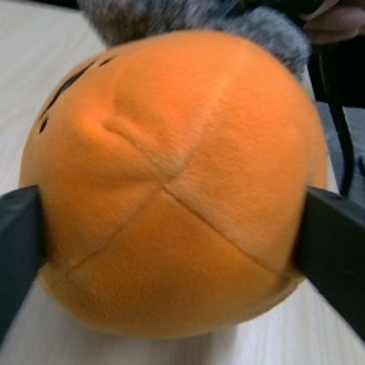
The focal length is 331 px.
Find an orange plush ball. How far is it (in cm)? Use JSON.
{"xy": [174, 189], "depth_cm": 8.3}
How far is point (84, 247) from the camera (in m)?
0.081
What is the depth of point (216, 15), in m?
0.148
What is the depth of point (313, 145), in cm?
8.8
